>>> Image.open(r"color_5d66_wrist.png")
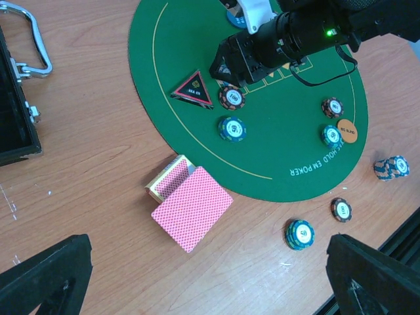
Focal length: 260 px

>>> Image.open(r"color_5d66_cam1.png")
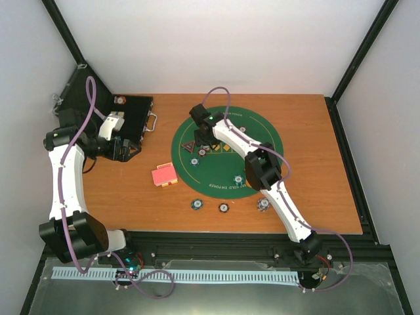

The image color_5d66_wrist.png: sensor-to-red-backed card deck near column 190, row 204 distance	31.4 centimeters
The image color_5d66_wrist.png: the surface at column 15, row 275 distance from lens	6.4 centimeters
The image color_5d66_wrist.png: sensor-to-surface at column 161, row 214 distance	29.8 centimeters
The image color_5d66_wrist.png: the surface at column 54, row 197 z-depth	29.4 centimeters
